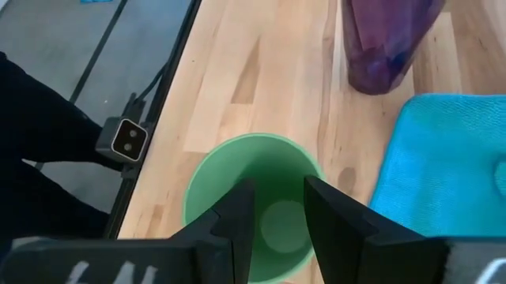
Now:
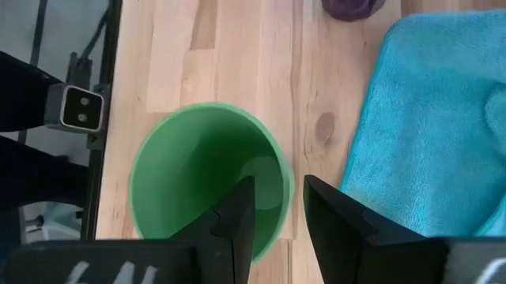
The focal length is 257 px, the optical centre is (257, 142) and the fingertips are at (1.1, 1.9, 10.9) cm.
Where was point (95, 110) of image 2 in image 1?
[139, 142]
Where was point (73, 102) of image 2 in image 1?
[123, 132]
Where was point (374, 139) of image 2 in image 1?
[393, 194]
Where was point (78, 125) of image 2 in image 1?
[123, 153]
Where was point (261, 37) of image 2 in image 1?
[294, 98]
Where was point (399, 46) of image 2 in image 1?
[415, 116]
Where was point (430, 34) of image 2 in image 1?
[442, 109]
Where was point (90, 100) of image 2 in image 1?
[137, 133]
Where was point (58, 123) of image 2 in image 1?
[109, 148]
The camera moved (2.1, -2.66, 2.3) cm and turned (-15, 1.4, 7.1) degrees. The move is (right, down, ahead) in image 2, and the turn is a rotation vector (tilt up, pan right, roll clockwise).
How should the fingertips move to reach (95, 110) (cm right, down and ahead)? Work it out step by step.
In image 1: (139, 142)
Lens distortion: small
Without the rotation = (139, 142) rotated by (15, -1.4, -7.1) degrees = (125, 89)
Shift in x = 125 - 95 = 30 px
Pixels from centre = 125 - 257 = -132 px
Depth = (focal length · move right - pixels from centre · move ahead) / shift = (257 · 2.1 - (-132) · 2.3) / 30 = (539.7 - (-303.6)) / 30 = 843.3 / 30 = 28.1 cm
Right of the camera ≈ -18.0 cm
Down from the camera ≈ -3.6 cm
From the fingertips = (right, down, depth) - fingertips = (-18.0, -3.6, 28.1) - (1.1, 1.9, 10.9) = (-19.1, -5.5, 17.2) cm
Between the fingers? no
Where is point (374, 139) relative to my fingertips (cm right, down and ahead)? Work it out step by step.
In image 1: (393, 194)
Lens distortion: small
Without the rotation = (393, 194) rotated by (15, -1.4, -7.1) degrees = (385, 110)
Shift in y = 110 - 139 = -29 px
Pixels from centre = 110 - 142 = -32 px
Depth = (focal length · move down - pixels from centre · move ahead) / shift = (257 · (-2.66) - (-32) · 2.3) / (-29) = (-683.62 - (-73.6)) / (-29) = -610.02 / (-29) = 21.0 cm
Right of the camera = (x - centre x) · depth / focal length = (374 - 257) · 21.0 / 257 = 9.6 cm
Down from the camera = (y - centre y) · depth / focal length = (139 - 142) · 21.0 / 257 = -0.2 cm
From the fingertips = (right, down, depth) - fingertips = (9.6, -0.2, 21.0) - (1.1, 1.9, 10.9) = (8.5, -2.1, 10.1) cm
Between the fingers? no
